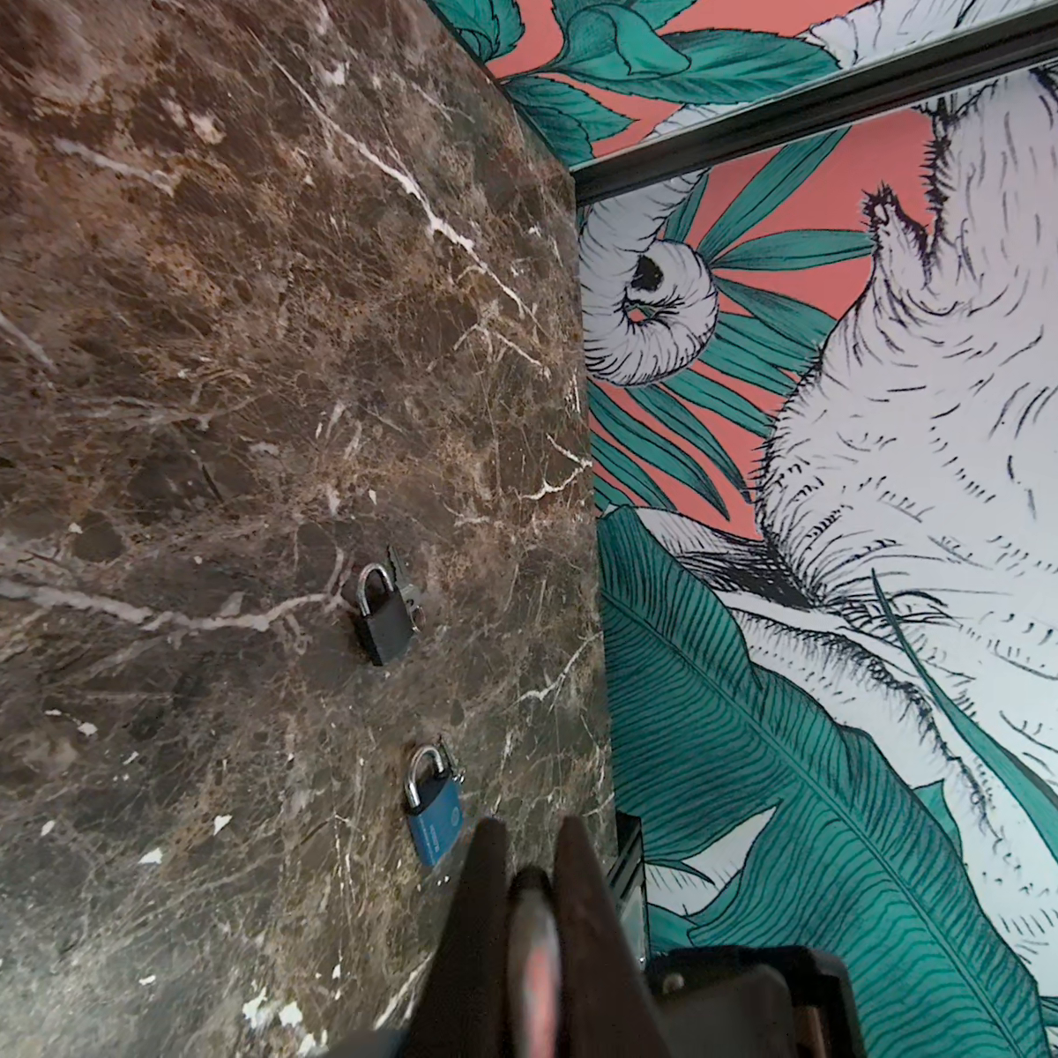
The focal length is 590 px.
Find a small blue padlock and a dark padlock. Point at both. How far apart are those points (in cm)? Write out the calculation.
Small blue padlock: at (430, 795), depth ≈ 35.8 cm
Dark padlock: at (383, 611), depth ≈ 32.8 cm
Gap across the image ≈ 11.1 cm
Depth gap = 35.8 − 32.8 = 3.0 cm
Distance = √(gap across the image² + depth gap²) = √(11.1² + 3.0²) = 11.5 cm
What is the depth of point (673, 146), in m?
0.663
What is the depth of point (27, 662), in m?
0.191
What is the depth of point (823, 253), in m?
0.620
